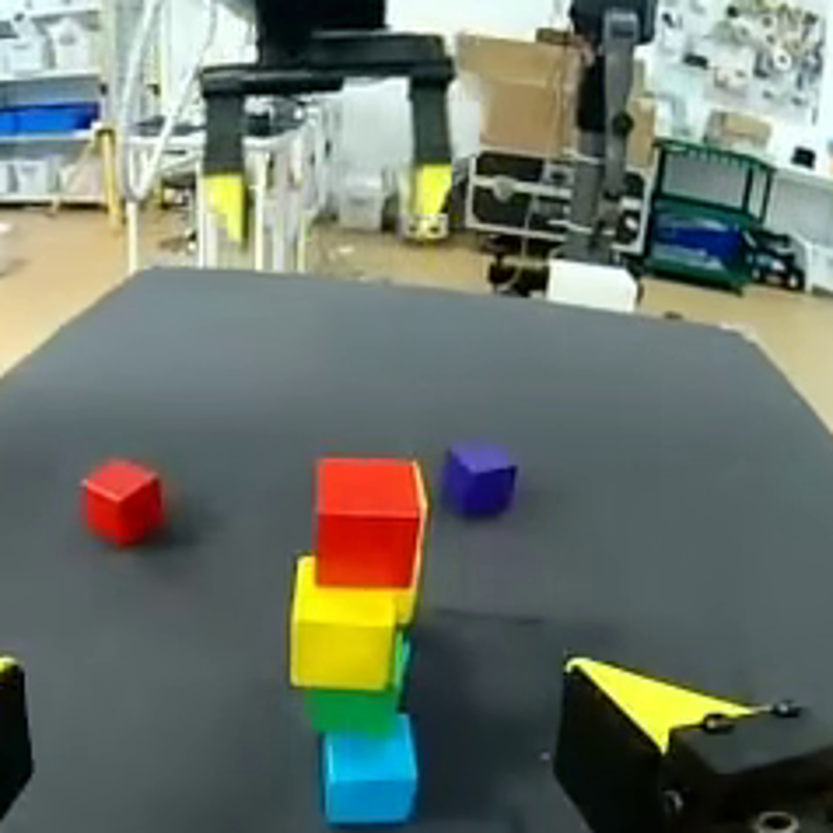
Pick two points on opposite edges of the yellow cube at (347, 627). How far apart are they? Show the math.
Physical size ~ 3.2 cm
Opposite edges: (290, 621), (398, 634)
Size in the image = sqrt((398 - 290)**2 + (634 - 621)**2) = 109 px
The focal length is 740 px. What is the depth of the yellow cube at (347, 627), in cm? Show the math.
Distance from the camera = focal length * physical size / size in the image = 740 * 3.2 / 109 = 21.7 cm
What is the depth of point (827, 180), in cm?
388.6
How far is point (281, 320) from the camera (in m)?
0.674
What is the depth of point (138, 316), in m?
0.671
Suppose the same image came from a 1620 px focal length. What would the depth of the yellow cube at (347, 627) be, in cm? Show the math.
Distance from the camera = focal length * physical size / size in the image = 1620 * 3.2 / 109 = 47.6 cm
